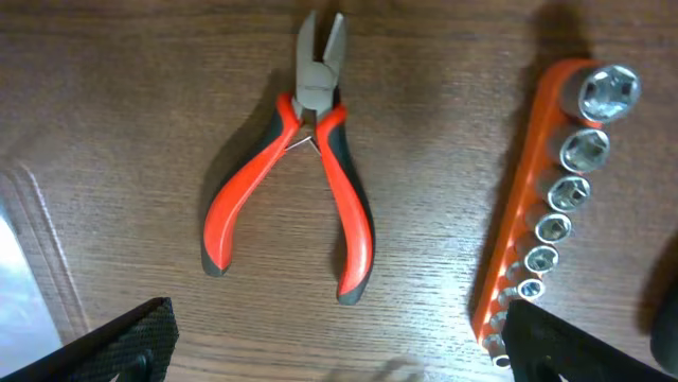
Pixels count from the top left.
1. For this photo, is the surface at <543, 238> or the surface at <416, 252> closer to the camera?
surface at <543, 238>
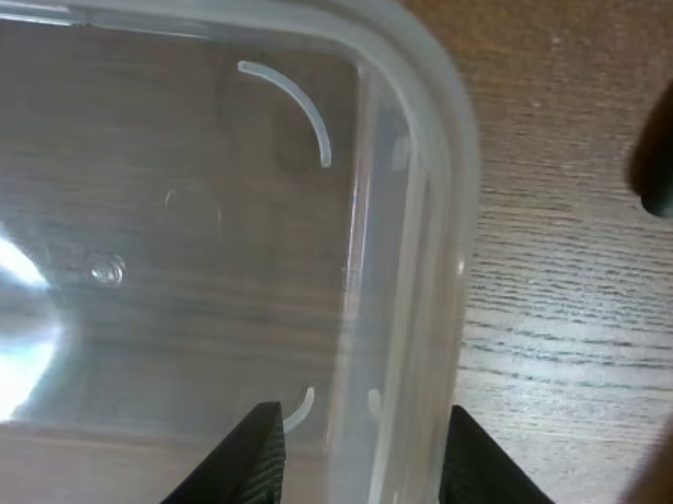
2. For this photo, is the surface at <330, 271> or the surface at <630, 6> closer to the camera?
surface at <630, 6>
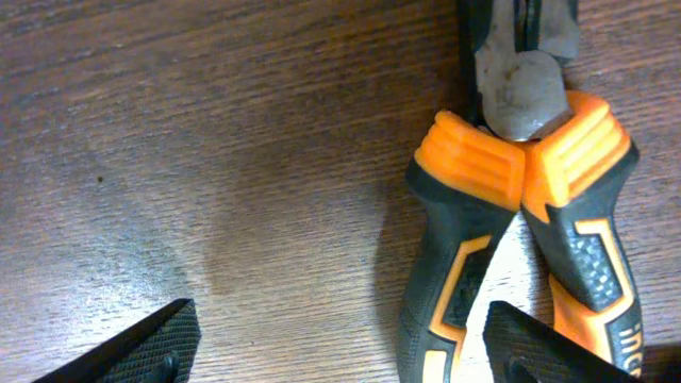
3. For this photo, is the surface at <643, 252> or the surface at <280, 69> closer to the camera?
surface at <280, 69>
